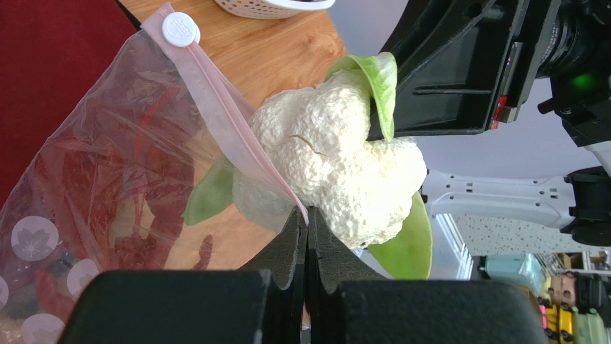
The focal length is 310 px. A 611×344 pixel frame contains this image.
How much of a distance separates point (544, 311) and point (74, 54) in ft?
13.909

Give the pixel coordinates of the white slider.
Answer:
[180, 29]

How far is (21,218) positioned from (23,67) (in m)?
0.122

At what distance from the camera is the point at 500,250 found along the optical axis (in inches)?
98.17

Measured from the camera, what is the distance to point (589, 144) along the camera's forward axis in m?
0.251

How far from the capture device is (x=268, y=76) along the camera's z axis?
498 millimetres

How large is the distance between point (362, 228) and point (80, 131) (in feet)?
0.858

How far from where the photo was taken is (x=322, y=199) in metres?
0.139

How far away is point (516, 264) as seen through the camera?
2961 mm

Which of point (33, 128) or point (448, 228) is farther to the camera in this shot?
point (448, 228)

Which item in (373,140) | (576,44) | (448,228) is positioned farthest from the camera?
(448,228)

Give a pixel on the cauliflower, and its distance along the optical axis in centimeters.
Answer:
[337, 165], 14.0 centimeters

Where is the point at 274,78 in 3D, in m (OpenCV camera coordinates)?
(-0.058, -0.159, 0.508)

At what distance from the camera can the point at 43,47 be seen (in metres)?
0.261

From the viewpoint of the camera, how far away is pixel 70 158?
0.261 m

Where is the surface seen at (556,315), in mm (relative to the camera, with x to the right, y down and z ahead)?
(2577, 1466, 3198)

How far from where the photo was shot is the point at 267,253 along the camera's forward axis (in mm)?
90

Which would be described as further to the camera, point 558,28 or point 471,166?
point 471,166

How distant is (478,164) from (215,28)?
2.171ft
